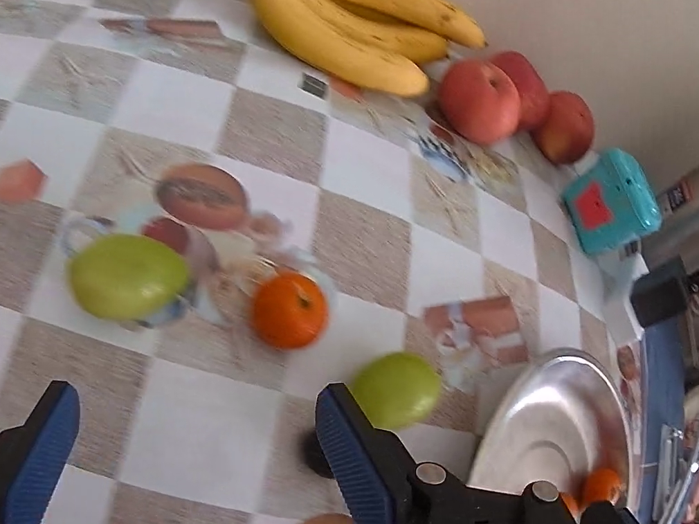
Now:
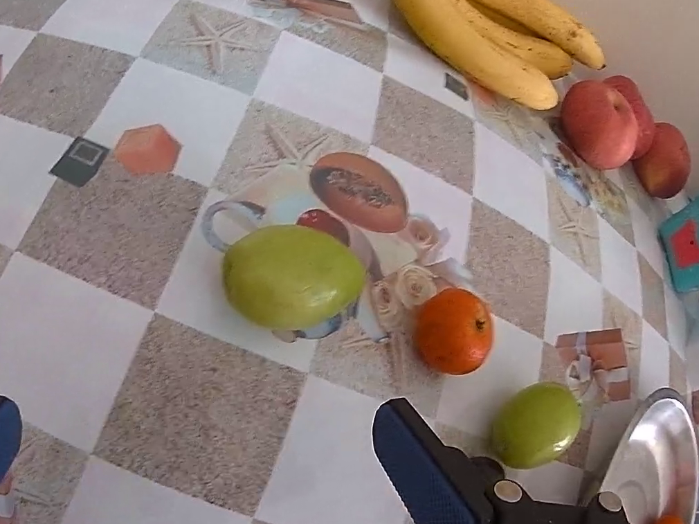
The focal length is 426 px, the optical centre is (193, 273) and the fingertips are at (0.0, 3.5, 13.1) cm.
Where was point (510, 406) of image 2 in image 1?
[359, 375]
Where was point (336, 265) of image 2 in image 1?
[153, 264]
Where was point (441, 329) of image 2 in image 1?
[266, 310]
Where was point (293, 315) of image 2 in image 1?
[120, 307]
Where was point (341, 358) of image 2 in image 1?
[184, 342]
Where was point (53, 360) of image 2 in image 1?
out of view
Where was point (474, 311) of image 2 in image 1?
[295, 291]
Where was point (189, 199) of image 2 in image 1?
[50, 221]
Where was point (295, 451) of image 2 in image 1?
[147, 423]
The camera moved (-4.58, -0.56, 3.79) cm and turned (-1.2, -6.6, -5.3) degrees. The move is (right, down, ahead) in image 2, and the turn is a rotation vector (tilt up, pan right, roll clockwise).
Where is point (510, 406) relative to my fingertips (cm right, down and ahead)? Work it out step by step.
In image 1: (359, 375)
Lens distortion: too large to triangulate
Estimated depth ≈ 14.4 cm
Right of the camera ≈ 14.1 cm
Down from the camera ≈ 5.9 cm
Offset = (right, down, depth) − fingertips = (14.1, 5.9, 14.4) − (0.0, 3.5, 13.1) = (14.1, 2.4, 1.3) cm
Between the fingers? no
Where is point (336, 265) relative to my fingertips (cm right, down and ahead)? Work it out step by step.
In image 1: (153, 264)
Lens distortion: small
Corrected for the turn = (153, 264) rotated by (1.2, 6.6, 5.3) degrees = (204, 254)
Parallax in x = 204 − 336 = -132 px
Pixels from centre = 204 − 193 = 11 px
Depth = (focal length × move right − pixels from centre × move ahead) / parallax = (426 × (-4.58) − 11 × 3.79) / (-132) = (-1951.08 − 41.69) / (-132) = -1992.77 / (-132) = 15.1 cm
Right of the camera ≈ 5.3 cm
Down from the camera ≈ -0.3 cm
Offset = (right, down, depth) − fingertips = (5.3, -0.3, 15.1) − (0.0, 3.5, 13.1) = (5.3, -3.8, 2.0) cm
Between the fingers? no
